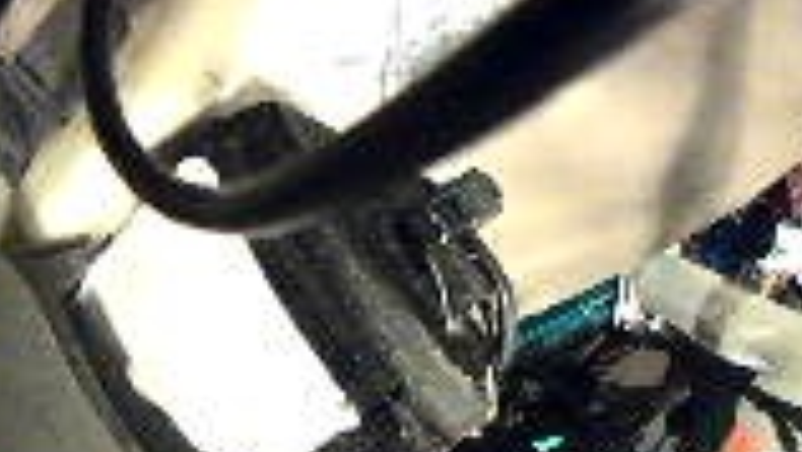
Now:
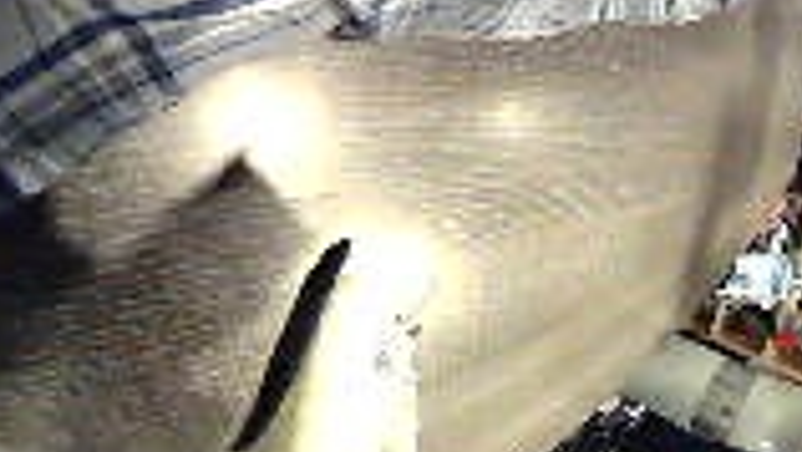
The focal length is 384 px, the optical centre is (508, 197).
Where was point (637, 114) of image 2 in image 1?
[627, 69]
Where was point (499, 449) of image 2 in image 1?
[538, 270]
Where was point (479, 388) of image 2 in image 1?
[528, 214]
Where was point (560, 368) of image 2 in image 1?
[566, 225]
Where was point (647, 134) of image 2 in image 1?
[635, 82]
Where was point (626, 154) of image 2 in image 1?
[620, 92]
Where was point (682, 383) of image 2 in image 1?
[687, 294]
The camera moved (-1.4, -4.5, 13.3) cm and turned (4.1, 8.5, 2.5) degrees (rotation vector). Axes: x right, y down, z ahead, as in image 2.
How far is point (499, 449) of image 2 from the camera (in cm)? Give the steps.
Same point in image 1: (538, 270)
Lens distortion: too large to triangulate
Depth: about 16.9 cm
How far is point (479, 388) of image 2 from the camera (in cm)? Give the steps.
Same point in image 1: (528, 214)
Lens distortion: too large to triangulate
Depth: about 14.5 cm
